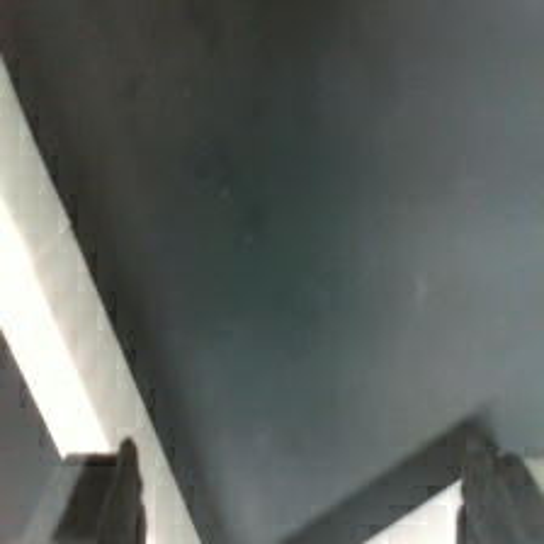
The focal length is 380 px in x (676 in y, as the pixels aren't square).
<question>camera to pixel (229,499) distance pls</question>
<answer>Maybe 19.7 cm.</answer>
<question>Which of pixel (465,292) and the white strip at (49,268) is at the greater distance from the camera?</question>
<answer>Pixel (465,292) is deeper.</answer>
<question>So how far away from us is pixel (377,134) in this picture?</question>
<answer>I'd say 15.8 cm.</answer>
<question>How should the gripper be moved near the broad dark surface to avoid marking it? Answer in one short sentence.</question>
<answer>Move slowly and keep the gripper tips from scraping across the surface.</answer>
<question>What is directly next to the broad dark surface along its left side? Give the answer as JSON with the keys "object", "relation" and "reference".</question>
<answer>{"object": "pale strip", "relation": "next to", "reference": "broad dark surface"}</answer>
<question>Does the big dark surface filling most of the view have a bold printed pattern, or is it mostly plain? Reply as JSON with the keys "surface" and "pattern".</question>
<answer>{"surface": "big dark surface", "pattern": "mostly plain"}</answer>
